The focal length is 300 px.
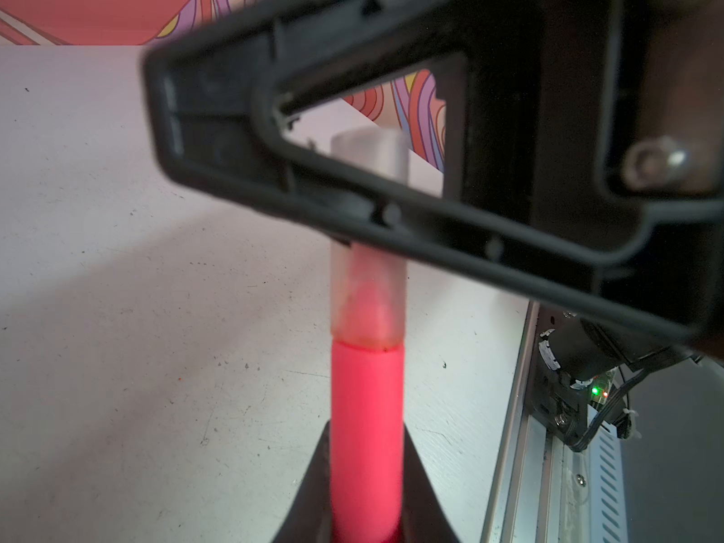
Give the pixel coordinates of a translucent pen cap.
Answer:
(366, 300)

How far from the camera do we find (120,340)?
0.226m

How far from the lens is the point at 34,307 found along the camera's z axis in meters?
0.218

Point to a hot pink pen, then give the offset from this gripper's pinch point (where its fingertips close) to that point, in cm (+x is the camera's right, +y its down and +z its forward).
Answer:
[366,413], offset (0.1, -2.5, -3.9)

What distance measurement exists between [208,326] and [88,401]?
0.083m

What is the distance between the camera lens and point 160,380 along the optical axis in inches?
8.69

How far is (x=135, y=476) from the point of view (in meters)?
0.187

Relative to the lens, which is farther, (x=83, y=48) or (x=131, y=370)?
(x=83, y=48)

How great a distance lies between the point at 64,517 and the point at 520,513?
0.318m

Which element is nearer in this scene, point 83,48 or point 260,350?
point 260,350

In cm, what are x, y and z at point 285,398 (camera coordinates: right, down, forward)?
(-6.1, 9.5, 24.5)

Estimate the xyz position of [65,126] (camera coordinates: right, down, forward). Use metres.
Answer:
(-0.318, -0.145, 0.324)

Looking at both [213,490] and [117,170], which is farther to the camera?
[117,170]

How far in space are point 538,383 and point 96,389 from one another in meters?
0.404

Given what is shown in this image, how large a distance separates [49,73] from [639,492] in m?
0.797

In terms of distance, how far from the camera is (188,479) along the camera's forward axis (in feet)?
0.641

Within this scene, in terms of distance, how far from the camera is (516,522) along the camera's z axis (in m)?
0.256

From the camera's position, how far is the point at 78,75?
14.93 inches

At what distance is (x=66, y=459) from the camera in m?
0.180
